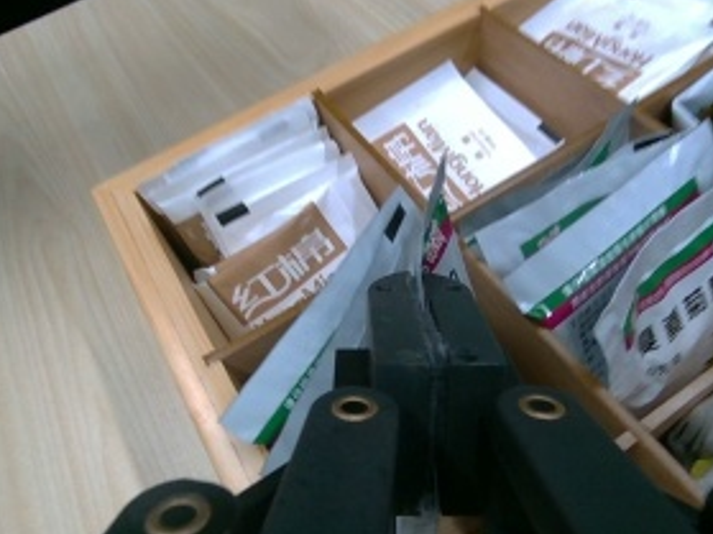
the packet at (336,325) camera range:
11.6 centimeters
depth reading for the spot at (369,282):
11.3 centimeters
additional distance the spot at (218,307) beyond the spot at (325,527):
13.0 centimeters
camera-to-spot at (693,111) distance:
16.8 centimeters
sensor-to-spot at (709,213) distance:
13.4 centimeters
